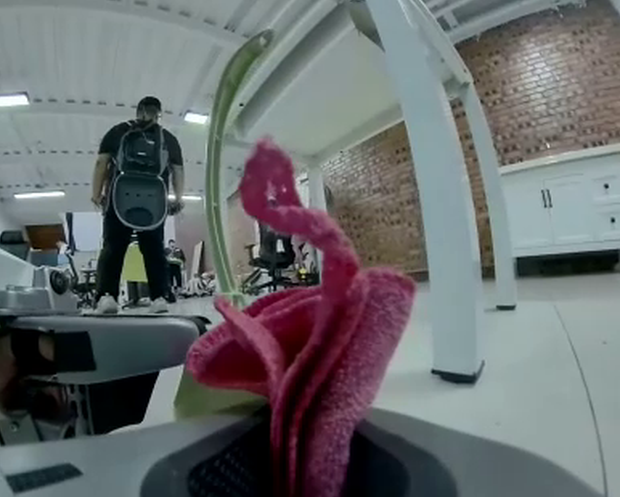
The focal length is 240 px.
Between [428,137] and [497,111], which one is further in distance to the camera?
[497,111]

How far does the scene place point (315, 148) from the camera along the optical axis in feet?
3.628

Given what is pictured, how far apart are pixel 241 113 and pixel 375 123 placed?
506 millimetres

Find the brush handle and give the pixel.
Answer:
(214,176)

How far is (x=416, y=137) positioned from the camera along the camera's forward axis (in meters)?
0.276

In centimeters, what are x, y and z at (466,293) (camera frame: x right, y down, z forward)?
(16.7, 4.4, 23.1)

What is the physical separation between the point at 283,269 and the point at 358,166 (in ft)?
5.387

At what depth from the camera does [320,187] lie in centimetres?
118.8

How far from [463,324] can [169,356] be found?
10.67 inches

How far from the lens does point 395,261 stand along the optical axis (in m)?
2.624

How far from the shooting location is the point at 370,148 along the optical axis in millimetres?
2908

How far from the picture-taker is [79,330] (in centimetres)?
8.4

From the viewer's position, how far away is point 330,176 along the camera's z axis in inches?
134.36

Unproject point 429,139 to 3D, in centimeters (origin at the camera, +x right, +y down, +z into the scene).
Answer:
(14.0, -13.1, 26.4)

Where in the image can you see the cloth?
(304, 353)

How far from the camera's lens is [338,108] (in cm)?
78.9

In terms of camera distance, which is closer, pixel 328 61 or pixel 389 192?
pixel 328 61

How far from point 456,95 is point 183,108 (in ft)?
12.877

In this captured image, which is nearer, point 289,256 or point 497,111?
point 497,111

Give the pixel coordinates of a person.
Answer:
[148, 115]
